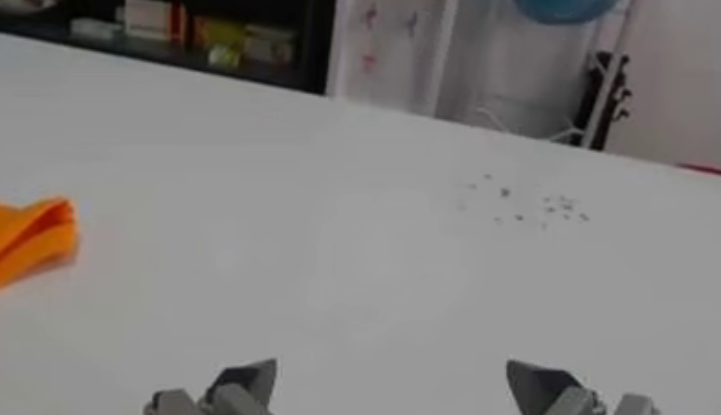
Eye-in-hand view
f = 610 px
The surface at x=468, y=17 appears at a camera distance of 1805 mm.
Given the surface at x=402, y=261 and the surface at x=149, y=360, the farther one from the lens is the surface at x=402, y=261.
The surface at x=173, y=56 sits 1729 mm from the camera.
The z-distance from the camera to the surface at x=211, y=100 is 615 mm.
Measured point to point, the surface at x=402, y=261 and the surface at x=547, y=157 are 278 mm apart.
The nearer to the camera, of the surface at x=87, y=138 and the surface at x=547, y=157, is the surface at x=87, y=138.
